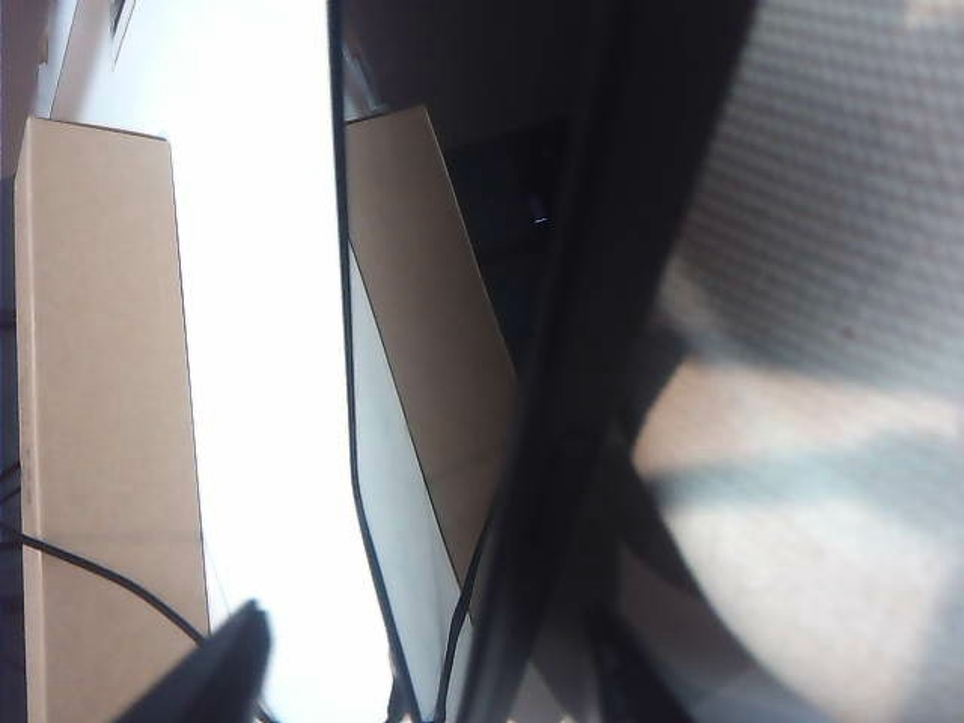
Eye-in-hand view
L/R of the cardboard box near [106, 398] w.r.t. gripper	left
the cardboard box near [106, 398] along-axis distance ahead of gripper	202 mm
